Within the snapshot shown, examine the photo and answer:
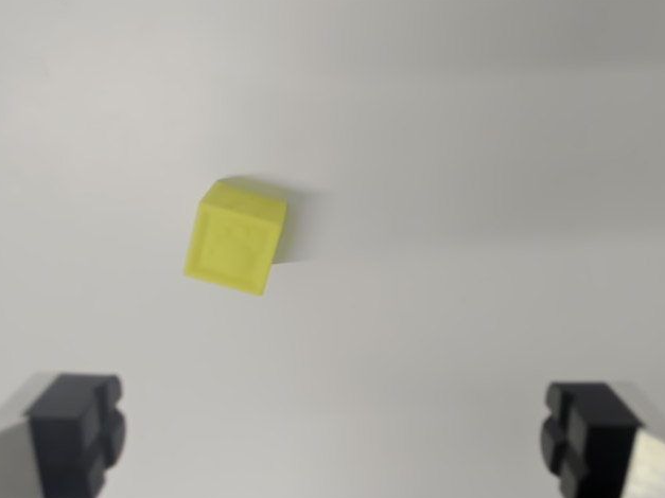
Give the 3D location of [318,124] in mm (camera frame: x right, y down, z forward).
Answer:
(-10, -88, 380)

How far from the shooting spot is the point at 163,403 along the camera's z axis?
44.2 centimetres

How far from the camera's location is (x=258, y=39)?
14.41 inches

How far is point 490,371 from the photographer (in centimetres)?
43.1

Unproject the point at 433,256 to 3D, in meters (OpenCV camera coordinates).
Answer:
(0.076, 0.006, 0.406)

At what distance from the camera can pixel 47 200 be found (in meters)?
0.398

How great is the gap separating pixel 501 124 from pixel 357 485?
320 mm

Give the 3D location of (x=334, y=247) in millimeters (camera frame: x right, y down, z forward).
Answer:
(2, -1, 405)

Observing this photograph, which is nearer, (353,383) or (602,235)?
(602,235)

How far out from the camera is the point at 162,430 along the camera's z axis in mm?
450

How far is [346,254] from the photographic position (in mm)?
406

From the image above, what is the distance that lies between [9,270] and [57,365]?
83 millimetres

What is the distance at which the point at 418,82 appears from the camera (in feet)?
1.220

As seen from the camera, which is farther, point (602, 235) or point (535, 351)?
point (535, 351)

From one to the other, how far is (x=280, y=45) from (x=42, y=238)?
22.7 centimetres

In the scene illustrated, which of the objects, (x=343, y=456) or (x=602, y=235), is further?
(x=343, y=456)

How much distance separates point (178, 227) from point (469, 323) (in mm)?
235

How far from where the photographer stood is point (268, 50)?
14.47 inches

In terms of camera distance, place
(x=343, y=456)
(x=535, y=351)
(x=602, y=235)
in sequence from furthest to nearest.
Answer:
1. (x=343, y=456)
2. (x=535, y=351)
3. (x=602, y=235)

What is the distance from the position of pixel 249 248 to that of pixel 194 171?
0.276 ft

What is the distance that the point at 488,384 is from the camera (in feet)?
1.427

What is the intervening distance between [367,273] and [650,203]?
0.696 ft

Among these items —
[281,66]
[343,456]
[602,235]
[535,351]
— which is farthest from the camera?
[343,456]
